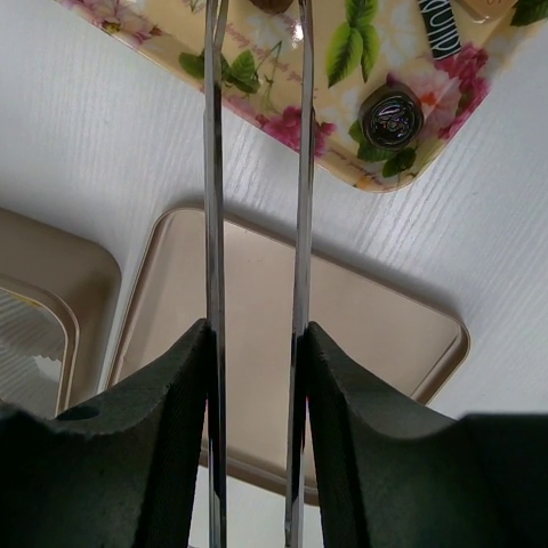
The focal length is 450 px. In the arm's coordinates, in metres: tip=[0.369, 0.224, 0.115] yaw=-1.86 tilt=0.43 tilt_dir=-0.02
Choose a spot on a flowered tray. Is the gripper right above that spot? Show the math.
Flowered tray: pixel (371, 42)
Going straight down, the gripper lands at: (282, 226)
Gap right in the picture ≈ 0.037 m
Gap up in the picture ≈ 0.087 m
Picture right, in the arm's axes = (cos(yaw), sin(yaw)) = (cos(-1.86), sin(-1.86)) = (-0.285, -0.958)
Picture up, in the arm's axes = (-sin(yaw), cos(yaw)) = (0.958, -0.285)
Move = gap right · picture right + gap up · picture up = 0.037 · (-0.285, -0.958) + 0.087 · (0.958, -0.285) = (0.073, -0.060) m
Goal = tip + move = (0.369, 0.224) + (0.073, -0.060) = (0.442, 0.164) m
Distance to move = √(0.073² + (-0.060)²) = 0.094 m
Lined up (within 0.02 m)? 0.094 ≥ 0.02, so no
